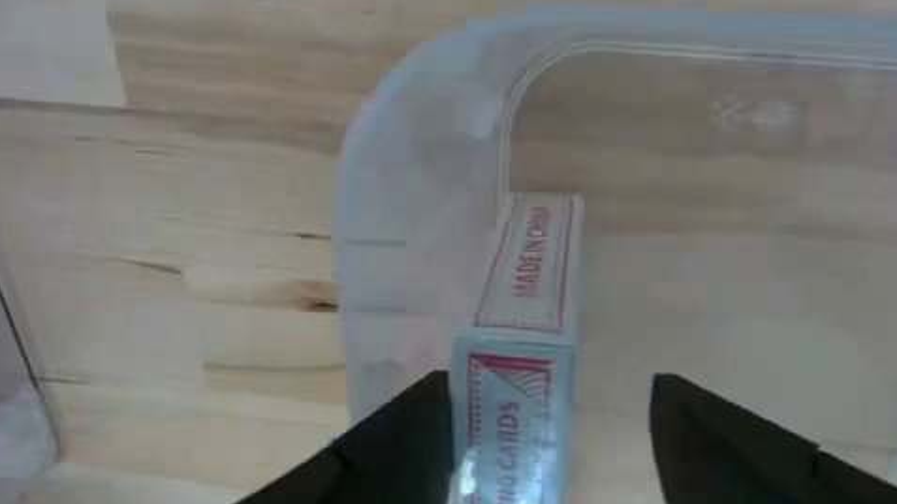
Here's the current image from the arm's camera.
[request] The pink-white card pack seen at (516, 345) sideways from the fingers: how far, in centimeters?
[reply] left 0.8 cm
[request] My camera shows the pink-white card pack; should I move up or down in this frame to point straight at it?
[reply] up
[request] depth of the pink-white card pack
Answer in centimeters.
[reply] 8.9 cm
